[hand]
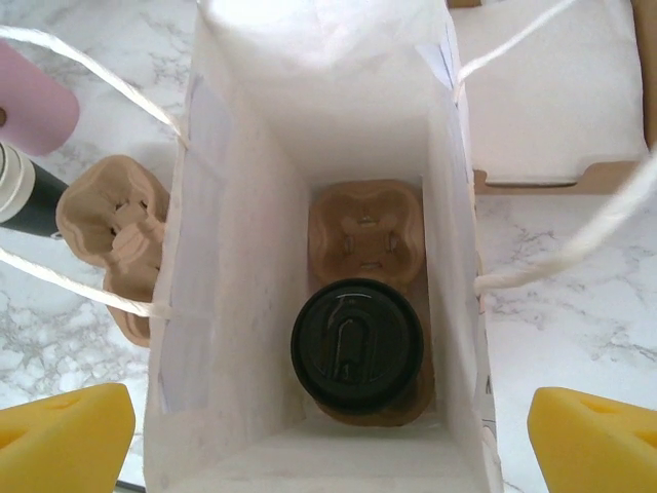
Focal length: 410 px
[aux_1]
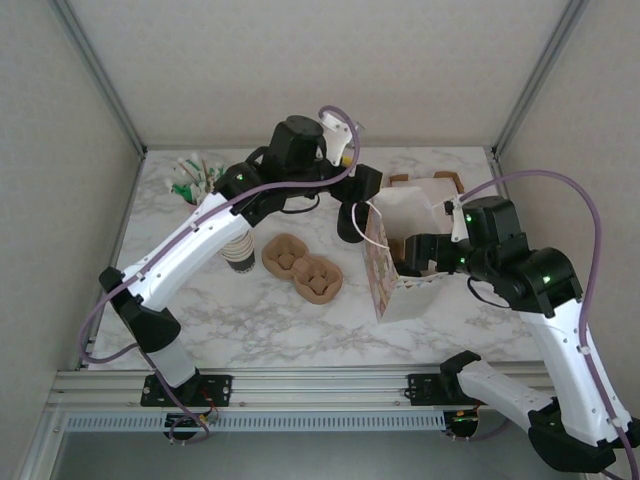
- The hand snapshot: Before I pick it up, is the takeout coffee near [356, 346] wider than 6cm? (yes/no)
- yes
